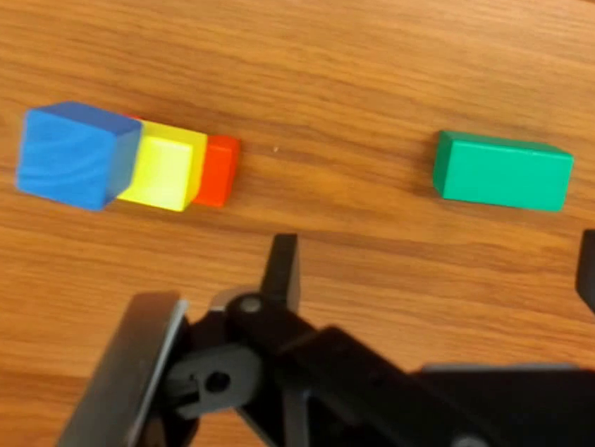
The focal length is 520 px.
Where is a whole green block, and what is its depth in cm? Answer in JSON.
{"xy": [500, 172], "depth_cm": 26.0}
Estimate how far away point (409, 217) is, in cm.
29.3
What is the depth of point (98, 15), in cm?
25.7
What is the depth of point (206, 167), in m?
0.251
